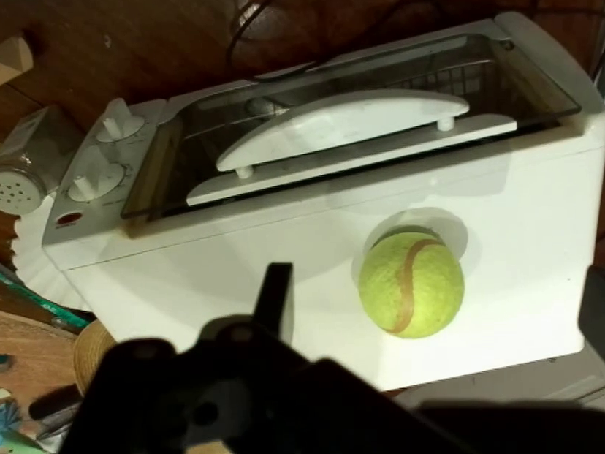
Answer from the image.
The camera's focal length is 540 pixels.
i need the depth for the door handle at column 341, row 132 About 29.8 centimetres
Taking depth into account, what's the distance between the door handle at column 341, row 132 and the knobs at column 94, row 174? About 17.7 centimetres
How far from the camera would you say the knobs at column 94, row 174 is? About 36.9 centimetres
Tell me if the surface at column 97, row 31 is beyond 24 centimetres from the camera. Yes
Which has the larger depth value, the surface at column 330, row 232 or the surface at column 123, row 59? The surface at column 123, row 59
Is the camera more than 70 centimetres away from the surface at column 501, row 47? No
